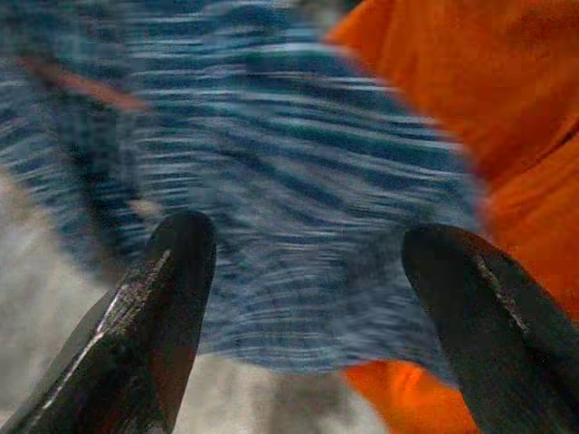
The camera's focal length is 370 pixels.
I'd like the distance from the camera to the point at <536, 308>.
A) 2.4 centimetres B) 6.2 centimetres C) 3.9 centimetres
B)
How far is the point at <46, 350> located from the point at <536, 308>?
A) 216.9 centimetres B) 90.5 centimetres C) 140.1 centimetres
B)
How far off is the point at <522, 270> from the point at <506, 389>? Answer in centimeters.
2.2 centimetres
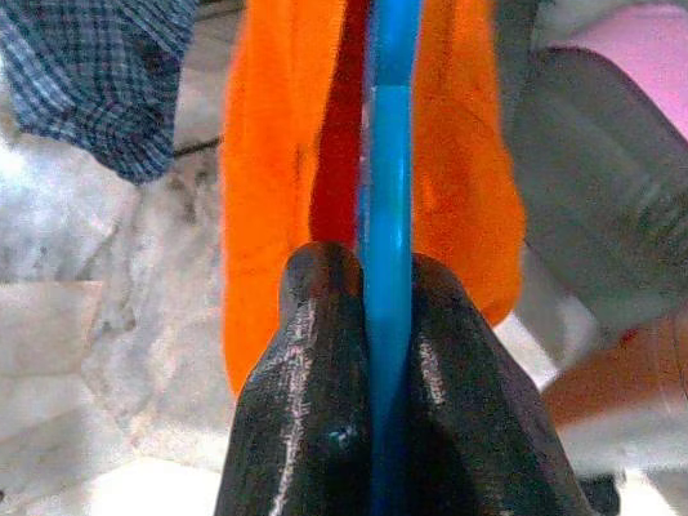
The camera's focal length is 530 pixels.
I'd like the distance from the camera to the point at <142, 401>.
A) 141.9 centimetres B) 86.4 centimetres C) 52.6 centimetres D) 233.2 centimetres
B)
How far is the point at <179, 190> located from the point at <67, 446>?
A) 27.1 centimetres B) 58.6 centimetres
B)
How far off is the point at <162, 416> from the point at <680, 221>?
A) 141.8 centimetres B) 79.6 centimetres
B)
